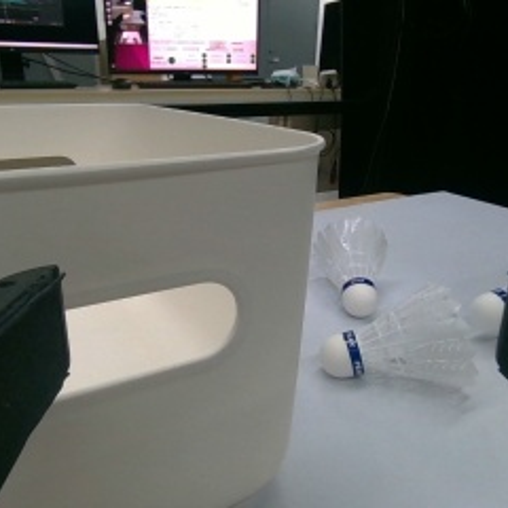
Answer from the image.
> Hey, how wide's the white shuttlecock @ (x=350, y=244)?
1) 2.1 inches
2) 3.2 inches
1
> Give me the range from the camera to the white shuttlecock @ (x=350, y=244).
1) 8.3 inches
2) 4.8 inches
3) 14.4 inches
4) 24.9 inches
3
